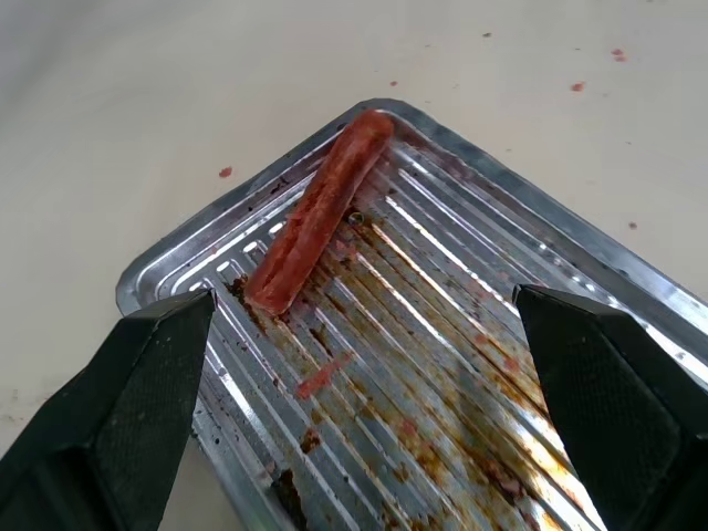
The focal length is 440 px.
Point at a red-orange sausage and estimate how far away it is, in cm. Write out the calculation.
Location: (289, 262)
Edges: (300, 198), (338, 222)
Apparent size = √((338 − 300)² + (222 − 198)²) = 45 px
Actual size ≈ 1.5 cm
Distance from the camera = focal length × actual size / apparent size = 440 × 1.5 / 45 = 14.7 cm
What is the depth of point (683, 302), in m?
0.122
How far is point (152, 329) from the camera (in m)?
0.070
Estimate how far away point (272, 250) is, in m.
0.144
